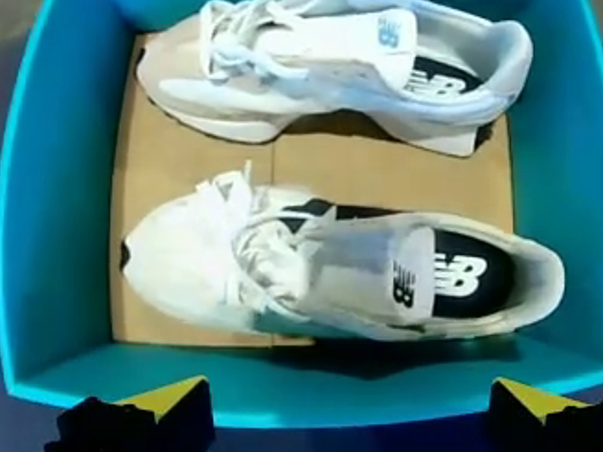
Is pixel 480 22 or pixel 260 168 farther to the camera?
pixel 260 168

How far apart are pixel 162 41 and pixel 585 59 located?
0.298m

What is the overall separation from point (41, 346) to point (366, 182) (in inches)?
10.66

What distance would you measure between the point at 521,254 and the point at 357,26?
18.0 cm

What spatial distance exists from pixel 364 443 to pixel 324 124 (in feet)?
0.905

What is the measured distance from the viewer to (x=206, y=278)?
0.229 metres

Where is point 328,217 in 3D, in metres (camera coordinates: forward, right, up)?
(0.234, 0.016, 0.005)

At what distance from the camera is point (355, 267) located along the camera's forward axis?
0.679 ft

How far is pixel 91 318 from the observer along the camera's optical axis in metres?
0.269

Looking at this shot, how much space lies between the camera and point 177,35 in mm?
249

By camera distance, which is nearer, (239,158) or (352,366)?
(352,366)

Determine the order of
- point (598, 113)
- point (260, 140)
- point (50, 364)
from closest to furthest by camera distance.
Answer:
1. point (598, 113)
2. point (50, 364)
3. point (260, 140)

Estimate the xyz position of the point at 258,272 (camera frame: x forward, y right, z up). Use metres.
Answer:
(0.217, -0.025, -0.026)

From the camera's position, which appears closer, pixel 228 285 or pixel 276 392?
pixel 276 392

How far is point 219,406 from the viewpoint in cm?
17.0

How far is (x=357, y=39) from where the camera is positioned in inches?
8.78

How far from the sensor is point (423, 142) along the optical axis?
0.297m

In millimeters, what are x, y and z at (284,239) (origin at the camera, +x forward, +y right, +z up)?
(218, -10, -8)

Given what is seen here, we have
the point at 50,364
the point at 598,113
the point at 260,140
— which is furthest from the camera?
the point at 260,140

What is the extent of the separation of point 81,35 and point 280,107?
169 mm

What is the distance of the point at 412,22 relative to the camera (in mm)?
218

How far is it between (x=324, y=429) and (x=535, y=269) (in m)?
0.214

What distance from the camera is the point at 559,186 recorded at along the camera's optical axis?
0.234 m
